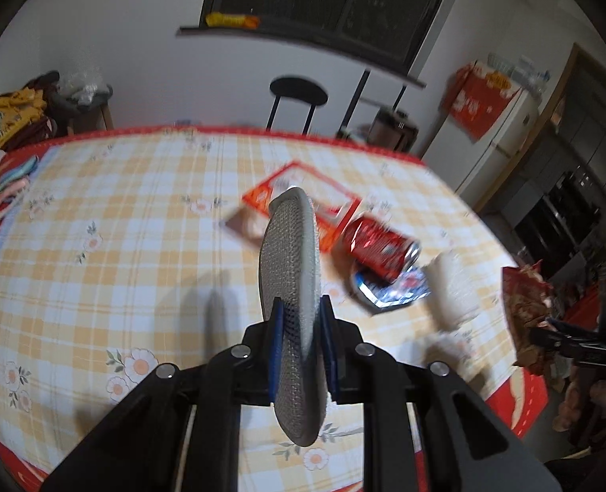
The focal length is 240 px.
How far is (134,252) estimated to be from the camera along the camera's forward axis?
25.2cm

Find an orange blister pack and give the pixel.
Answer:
[316, 199]

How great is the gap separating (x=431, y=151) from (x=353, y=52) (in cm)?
103.7

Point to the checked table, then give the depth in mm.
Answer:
(102, 237), 246 mm

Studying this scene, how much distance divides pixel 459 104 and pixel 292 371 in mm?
2014

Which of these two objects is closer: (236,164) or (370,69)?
(236,164)

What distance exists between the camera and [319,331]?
0.103 metres

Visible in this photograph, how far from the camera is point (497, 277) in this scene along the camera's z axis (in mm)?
428

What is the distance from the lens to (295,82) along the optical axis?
0.844m

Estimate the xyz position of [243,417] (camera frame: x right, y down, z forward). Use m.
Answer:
(-0.056, 0.163, 0.185)

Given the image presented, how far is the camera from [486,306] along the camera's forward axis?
37.1 centimetres

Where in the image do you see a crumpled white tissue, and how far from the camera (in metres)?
[455,284], 0.308 metres

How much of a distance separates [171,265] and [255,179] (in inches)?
8.11

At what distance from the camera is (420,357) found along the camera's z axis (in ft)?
0.903

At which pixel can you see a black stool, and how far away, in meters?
(299, 92), 0.872 meters

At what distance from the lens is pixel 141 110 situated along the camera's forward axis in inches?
34.43

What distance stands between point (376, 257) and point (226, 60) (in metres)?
1.157

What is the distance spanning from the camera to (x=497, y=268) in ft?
1.440

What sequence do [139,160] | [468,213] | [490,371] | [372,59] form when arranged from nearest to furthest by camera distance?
[490,371] < [139,160] < [468,213] < [372,59]

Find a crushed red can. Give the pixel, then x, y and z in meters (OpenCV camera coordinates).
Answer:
(380,245), at (0.104, -0.001, 0.319)

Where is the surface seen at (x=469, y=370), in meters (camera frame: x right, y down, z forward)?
(0.258, 0.193, 0.276)

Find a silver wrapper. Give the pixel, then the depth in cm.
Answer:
(396, 288), 30.7 cm
